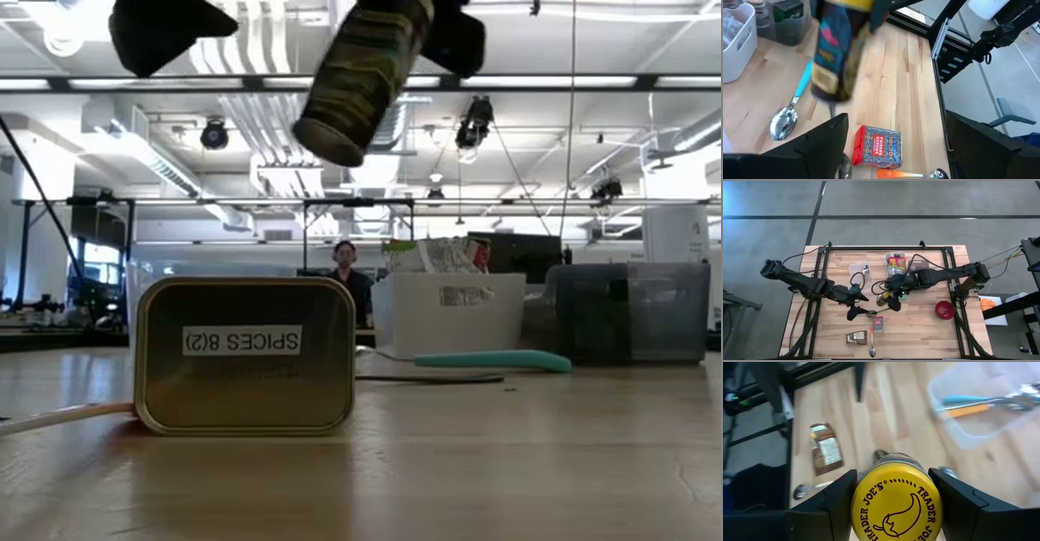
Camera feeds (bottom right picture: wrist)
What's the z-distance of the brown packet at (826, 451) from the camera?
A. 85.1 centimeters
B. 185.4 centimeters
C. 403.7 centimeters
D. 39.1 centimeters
D. 39.1 centimeters
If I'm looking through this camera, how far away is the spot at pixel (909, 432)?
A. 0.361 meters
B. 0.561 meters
A. 0.361 meters
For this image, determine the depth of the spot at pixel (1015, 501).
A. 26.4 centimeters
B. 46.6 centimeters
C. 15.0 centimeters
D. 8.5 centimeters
A. 26.4 centimeters
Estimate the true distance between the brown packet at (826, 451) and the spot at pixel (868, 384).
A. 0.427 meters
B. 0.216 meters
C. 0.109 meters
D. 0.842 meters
B. 0.216 meters
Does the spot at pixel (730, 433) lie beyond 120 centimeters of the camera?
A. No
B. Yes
B. Yes
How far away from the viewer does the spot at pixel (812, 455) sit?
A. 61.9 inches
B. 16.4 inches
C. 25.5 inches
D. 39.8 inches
B. 16.4 inches
